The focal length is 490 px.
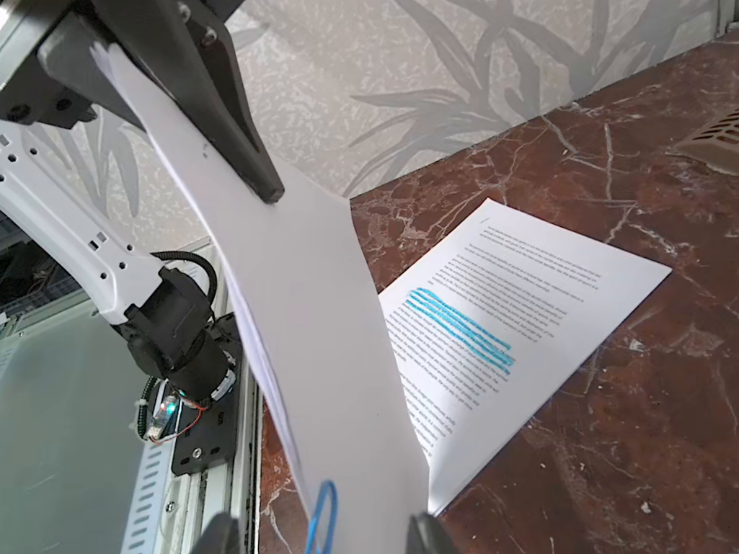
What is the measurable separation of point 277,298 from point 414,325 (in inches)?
15.63

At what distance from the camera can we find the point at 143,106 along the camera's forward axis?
129mm

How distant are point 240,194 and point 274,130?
0.62 m

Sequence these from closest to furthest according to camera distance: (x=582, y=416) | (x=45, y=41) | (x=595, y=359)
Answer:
(x=45, y=41)
(x=582, y=416)
(x=595, y=359)

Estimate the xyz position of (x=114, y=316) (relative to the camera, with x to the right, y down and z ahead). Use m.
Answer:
(-0.239, 0.034, 0.432)

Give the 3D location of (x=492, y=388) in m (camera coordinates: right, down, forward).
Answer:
(0.103, 0.089, 0.439)

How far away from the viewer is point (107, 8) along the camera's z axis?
0.449 ft

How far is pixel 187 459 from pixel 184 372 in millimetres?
82

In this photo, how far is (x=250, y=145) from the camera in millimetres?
162

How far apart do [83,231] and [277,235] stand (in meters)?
0.34

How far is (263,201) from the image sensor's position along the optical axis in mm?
162

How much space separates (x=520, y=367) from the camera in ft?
1.46

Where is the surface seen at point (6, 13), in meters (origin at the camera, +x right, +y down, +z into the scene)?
(-0.116, -0.079, 0.141)

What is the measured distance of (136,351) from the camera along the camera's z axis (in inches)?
17.94

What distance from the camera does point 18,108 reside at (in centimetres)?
15.8

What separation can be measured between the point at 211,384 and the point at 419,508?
40.9 centimetres

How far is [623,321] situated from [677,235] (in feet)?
0.35

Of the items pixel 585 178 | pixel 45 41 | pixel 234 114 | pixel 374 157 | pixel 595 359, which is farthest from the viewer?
pixel 374 157

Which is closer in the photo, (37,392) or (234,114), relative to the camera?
(234,114)

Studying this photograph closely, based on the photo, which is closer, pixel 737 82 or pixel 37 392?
pixel 737 82

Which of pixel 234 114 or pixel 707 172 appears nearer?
pixel 234 114

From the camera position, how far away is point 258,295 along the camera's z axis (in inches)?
4.79

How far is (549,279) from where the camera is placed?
0.50m
